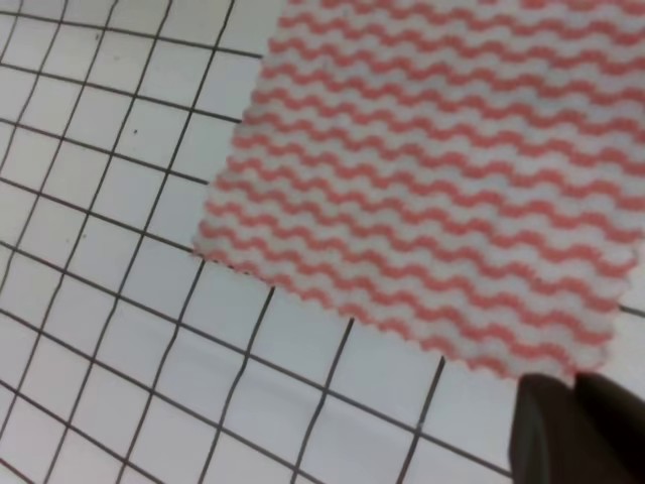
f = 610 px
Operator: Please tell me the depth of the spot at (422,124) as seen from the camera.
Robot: 29.4 cm from the camera.
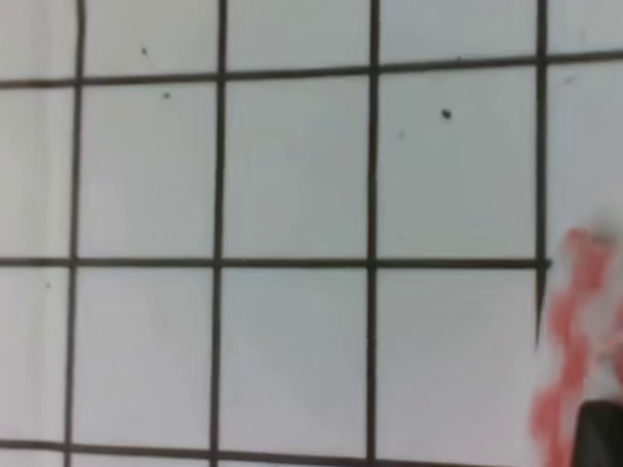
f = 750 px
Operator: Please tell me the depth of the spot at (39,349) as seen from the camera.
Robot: 20.6 cm from the camera.
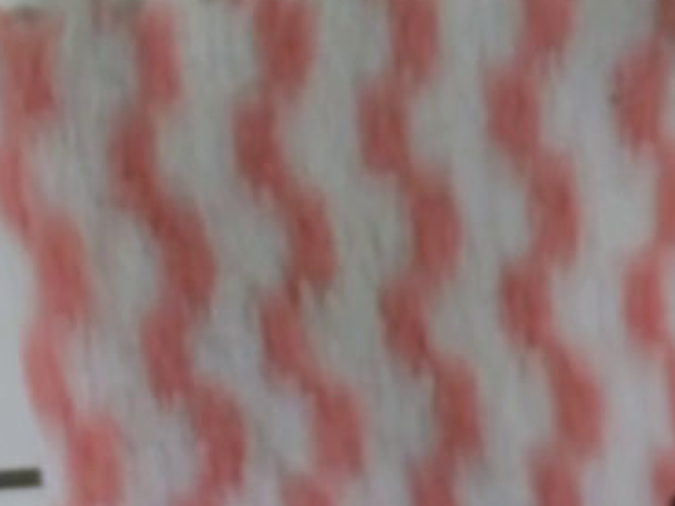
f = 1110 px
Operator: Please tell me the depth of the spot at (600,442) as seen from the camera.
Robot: 14.3 cm from the camera.
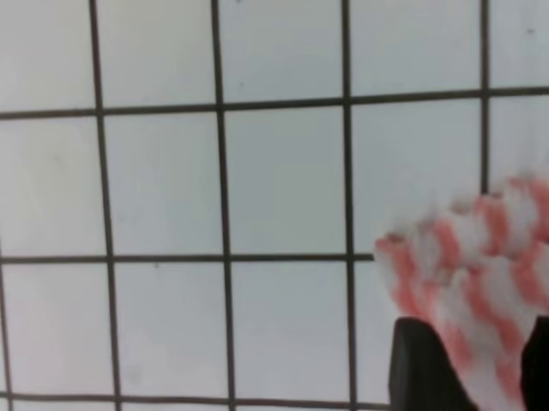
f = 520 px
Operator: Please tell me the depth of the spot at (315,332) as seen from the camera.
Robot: 17.1 cm from the camera.
